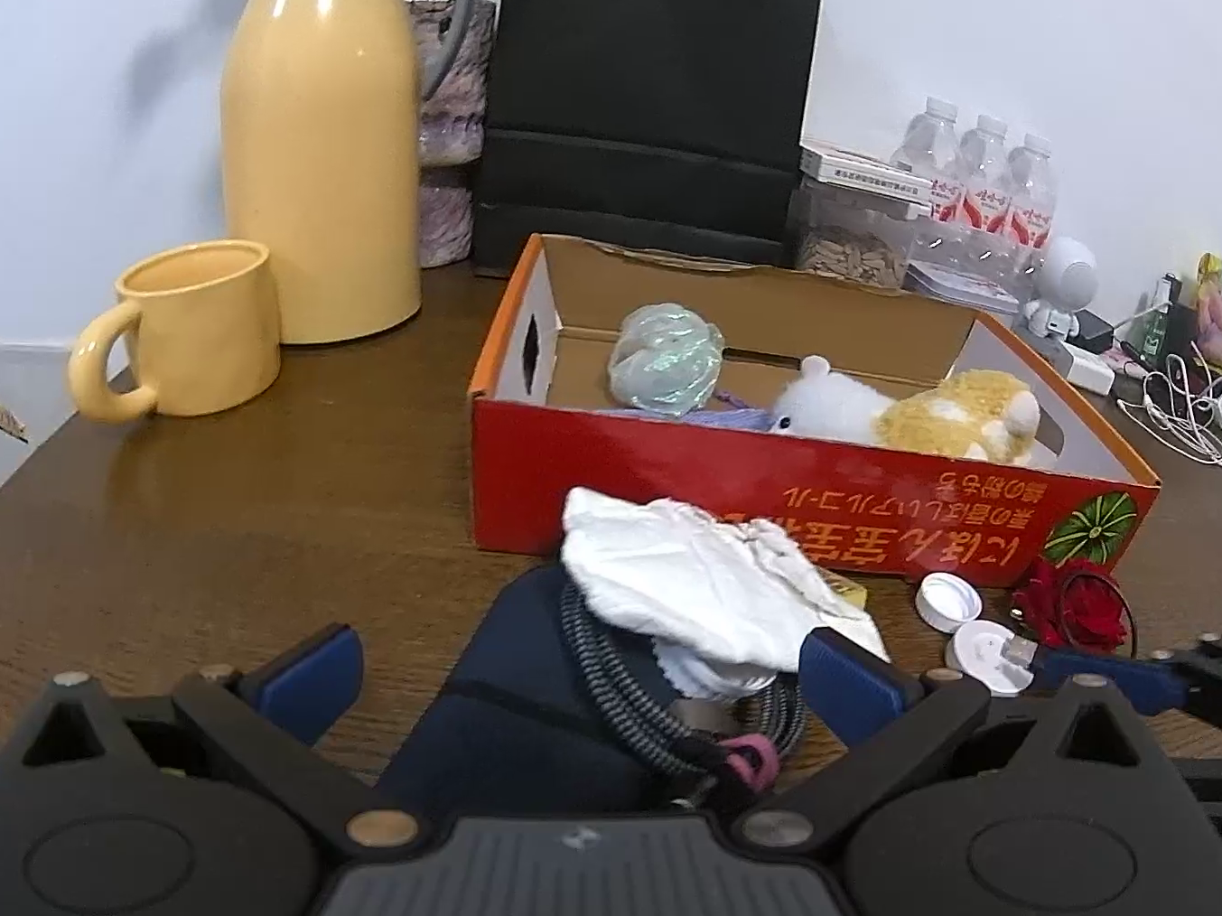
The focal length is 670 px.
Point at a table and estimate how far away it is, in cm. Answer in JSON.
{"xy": [267, 525], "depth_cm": 27.0}
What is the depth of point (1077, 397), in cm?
31.1
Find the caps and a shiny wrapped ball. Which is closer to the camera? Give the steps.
Caps: pixel (948, 599), depth ≈ 25.8 cm
Shiny wrapped ball: pixel (661, 360), depth ≈ 35.5 cm
Compare the depths: 25.8 < 35.5
Closer to the camera: caps
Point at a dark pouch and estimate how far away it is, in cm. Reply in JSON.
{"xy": [509, 714], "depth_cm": 17.4}
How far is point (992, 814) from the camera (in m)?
0.054
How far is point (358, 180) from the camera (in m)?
0.371
